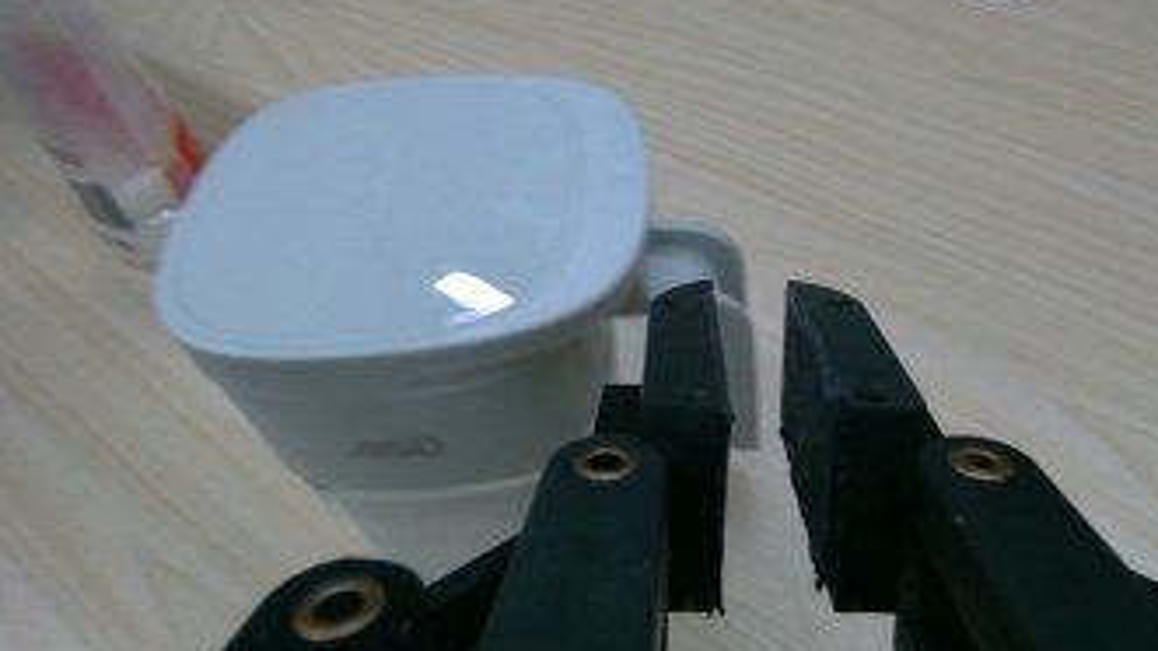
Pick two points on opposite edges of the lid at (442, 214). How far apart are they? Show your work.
Actual size: about 8.6 cm
Edges: (172, 231), (646, 202)
Apparent size = sqrt((646 - 172)^2 + (231 - 202)^2) = 475 px
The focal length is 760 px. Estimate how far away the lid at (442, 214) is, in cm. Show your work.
Depth = focal length * actual size / apparent size = 760 * 8.6 / 475 = 13.8 cm
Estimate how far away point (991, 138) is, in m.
0.327
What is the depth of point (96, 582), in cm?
21.1
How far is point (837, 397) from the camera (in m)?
0.077
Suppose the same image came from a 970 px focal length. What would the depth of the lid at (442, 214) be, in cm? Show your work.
Depth = focal length * actual size / apparent size = 970 * 8.6 / 475 = 17.6 cm
